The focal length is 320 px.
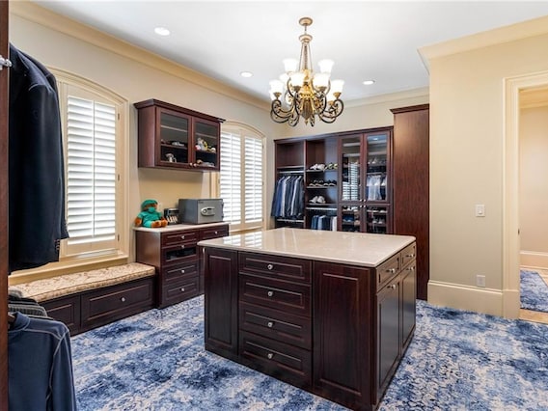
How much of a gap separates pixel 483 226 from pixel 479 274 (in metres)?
0.53

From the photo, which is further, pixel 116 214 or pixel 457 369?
pixel 116 214

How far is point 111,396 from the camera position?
207 cm

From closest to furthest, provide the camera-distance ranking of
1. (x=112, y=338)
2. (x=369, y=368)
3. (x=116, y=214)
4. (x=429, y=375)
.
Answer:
(x=369, y=368)
(x=429, y=375)
(x=112, y=338)
(x=116, y=214)

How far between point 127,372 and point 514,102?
431cm

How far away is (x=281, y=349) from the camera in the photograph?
7.13 ft

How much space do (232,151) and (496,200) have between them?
3666 mm

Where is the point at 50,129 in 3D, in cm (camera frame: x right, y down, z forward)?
(-71, -24, 104)

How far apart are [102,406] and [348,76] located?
14.9 feet

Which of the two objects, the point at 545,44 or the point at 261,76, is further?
the point at 261,76

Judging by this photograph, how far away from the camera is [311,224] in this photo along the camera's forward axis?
5.81 meters

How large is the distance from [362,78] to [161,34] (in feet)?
9.06

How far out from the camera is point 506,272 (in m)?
3.29

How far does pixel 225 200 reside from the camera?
508cm

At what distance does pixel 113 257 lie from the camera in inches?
145

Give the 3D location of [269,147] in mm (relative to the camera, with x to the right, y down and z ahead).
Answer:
(-75, -1104, 6045)

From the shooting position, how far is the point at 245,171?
5.47 meters

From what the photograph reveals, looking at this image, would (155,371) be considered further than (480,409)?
Yes

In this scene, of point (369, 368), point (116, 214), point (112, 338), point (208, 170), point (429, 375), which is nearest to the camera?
point (369, 368)

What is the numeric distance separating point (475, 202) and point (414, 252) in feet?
4.21

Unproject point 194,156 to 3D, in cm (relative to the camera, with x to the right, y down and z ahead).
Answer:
(-103, -63, 419)

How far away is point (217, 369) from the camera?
2357 mm

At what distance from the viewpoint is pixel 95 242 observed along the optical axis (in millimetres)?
3527
